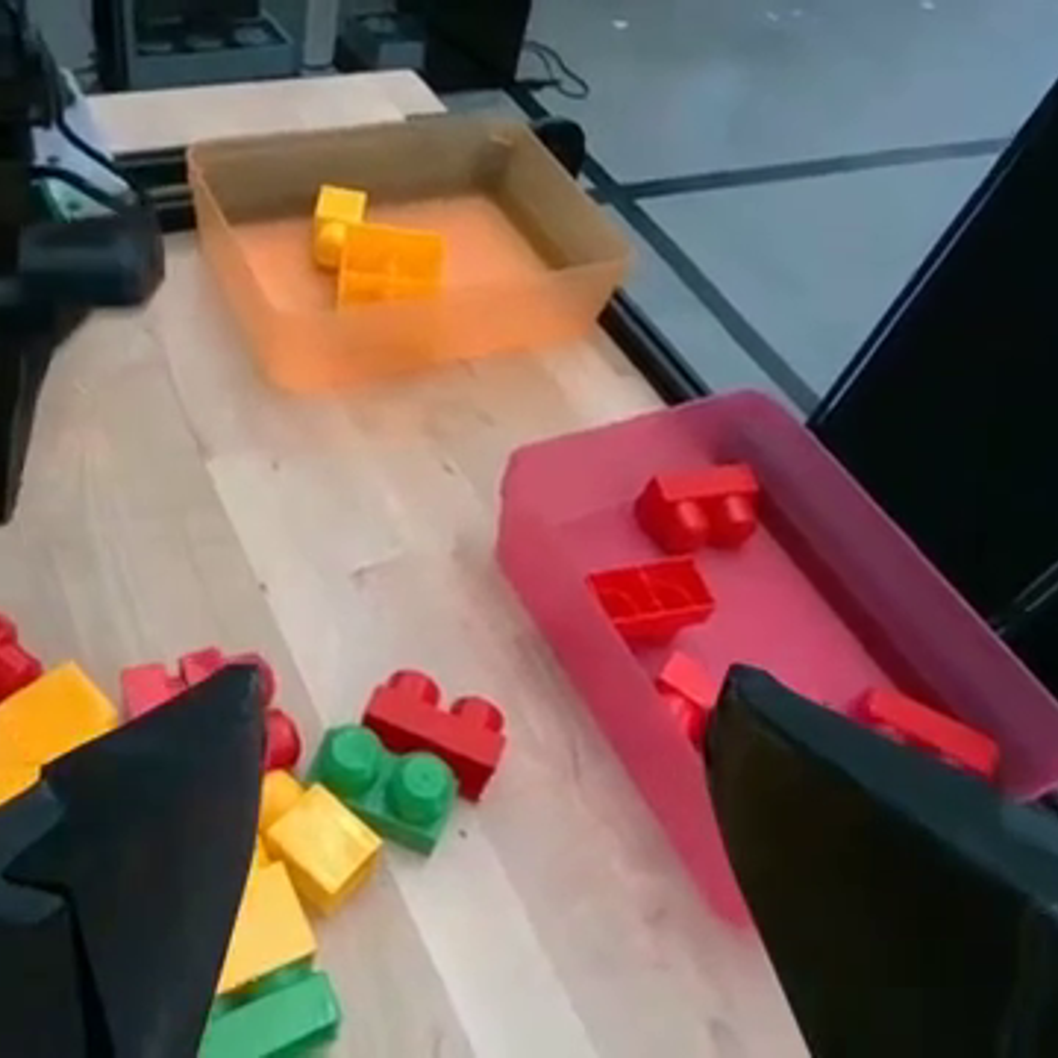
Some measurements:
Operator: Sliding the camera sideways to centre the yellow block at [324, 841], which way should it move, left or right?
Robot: left
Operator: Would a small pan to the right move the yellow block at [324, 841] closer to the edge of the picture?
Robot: yes
